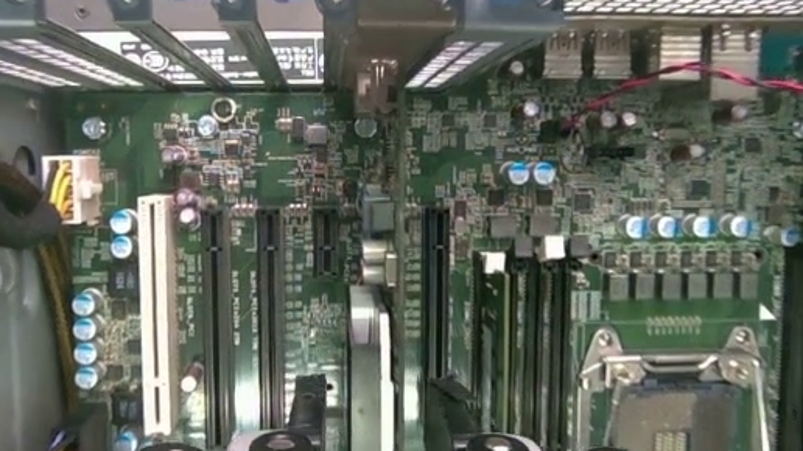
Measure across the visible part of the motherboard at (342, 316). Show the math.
Actual size ≈ 27.2 cm
Edge pixels: (75, 350), (783, 262)
Size in the image = √((783 − 75)² + (350 − 262)²) = 713 px
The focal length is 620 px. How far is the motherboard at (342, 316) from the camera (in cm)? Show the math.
Depth = focal length × actual size / size in the image = 620 × 27.2 / 713 = 23.7 cm
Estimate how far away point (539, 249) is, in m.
0.225
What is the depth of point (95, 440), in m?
0.217
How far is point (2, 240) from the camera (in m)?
0.168
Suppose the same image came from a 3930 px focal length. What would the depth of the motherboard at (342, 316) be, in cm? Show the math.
Depth = focal length × actual size / size in the image = 3930 × 27.2 / 713 = 149.9 cm
